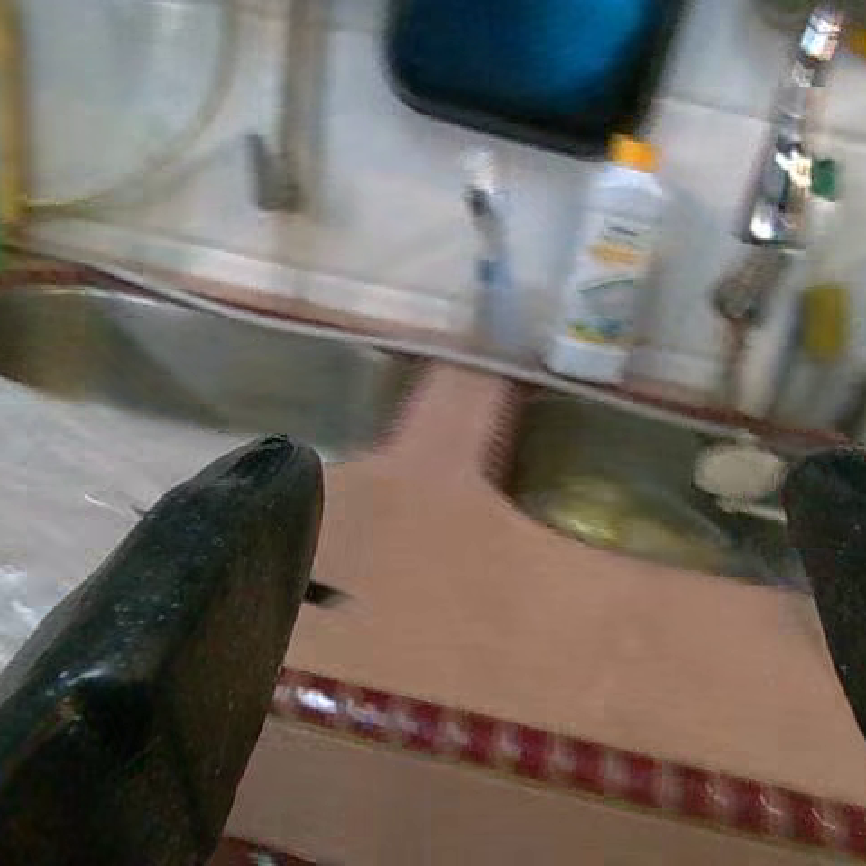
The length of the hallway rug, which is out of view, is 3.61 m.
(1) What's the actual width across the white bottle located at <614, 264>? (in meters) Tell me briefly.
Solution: Close to 0.066 m.
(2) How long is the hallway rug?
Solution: The hallway rug is 3.61 m long.
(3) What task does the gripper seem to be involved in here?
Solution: It seems to be doing some cleaning or tidying around a sink.
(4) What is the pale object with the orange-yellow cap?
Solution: A plastic bottle
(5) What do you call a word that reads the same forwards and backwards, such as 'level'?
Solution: A word that reads the same in both directions is called a palindrome.
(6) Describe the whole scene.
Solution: A gripper with two dark fingers is held over a pinkish-tan counter with two metal basins set into it. Behind the basins, a white bottle with an orange-yellow cap and several blurry items are near a pale tiled surface, along with a dark and blue object at the top. A dark red patterned strip runs along the near part of the counter, and the picture is blurred by motion.
